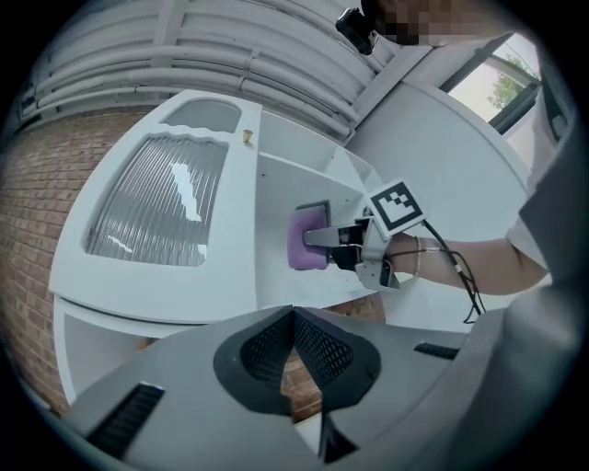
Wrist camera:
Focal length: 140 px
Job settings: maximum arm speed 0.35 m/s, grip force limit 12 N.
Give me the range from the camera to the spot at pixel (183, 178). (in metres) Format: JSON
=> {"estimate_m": 0.174}
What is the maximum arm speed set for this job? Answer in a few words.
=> 0.35 m/s
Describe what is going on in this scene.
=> A person is using a hand-held gripper to hold a purple, sponge-like object inside a white cabinet. The cabinet has a door with a ribbed, see-through panel, and there is a brick-patterned surface nearby. The jaws of another gripper are in the foreground.
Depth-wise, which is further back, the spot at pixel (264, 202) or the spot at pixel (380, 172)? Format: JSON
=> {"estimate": "spot at pixel (380, 172)"}
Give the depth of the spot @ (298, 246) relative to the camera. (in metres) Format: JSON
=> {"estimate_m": 0.241}
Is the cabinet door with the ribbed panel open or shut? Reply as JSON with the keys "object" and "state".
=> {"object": "cabinet door", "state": "open"}
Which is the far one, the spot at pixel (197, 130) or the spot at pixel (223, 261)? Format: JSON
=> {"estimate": "spot at pixel (197, 130)"}
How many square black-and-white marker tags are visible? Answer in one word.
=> One
